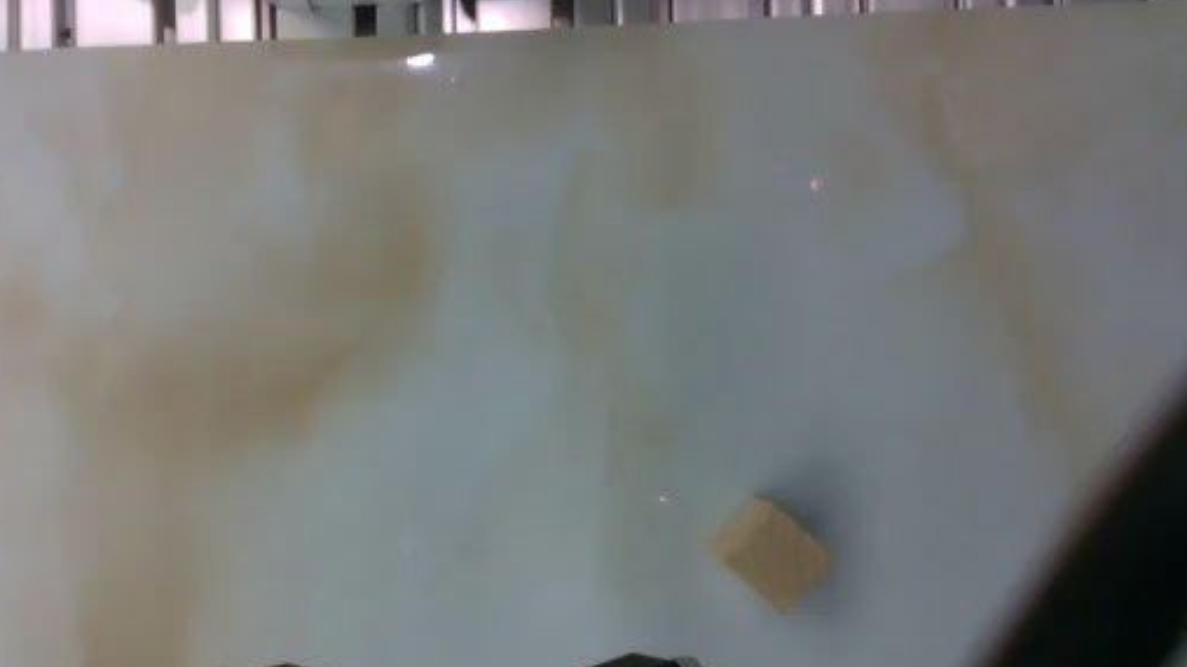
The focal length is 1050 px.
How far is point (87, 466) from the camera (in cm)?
42.1
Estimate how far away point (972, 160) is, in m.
0.429
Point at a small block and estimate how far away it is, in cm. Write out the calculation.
Pixel: (762, 546)
Endpoints: (733, 520), (810, 589)
Size in pixels = √((810 − 733)² + (589 − 520)²) = 103 px
Real size ≈ 3.8 cm
Distance = focal length × real size ÷ size in pixels = 1050 × 3.8 ÷ 103 = 38.7 cm
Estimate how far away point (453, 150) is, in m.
0.424
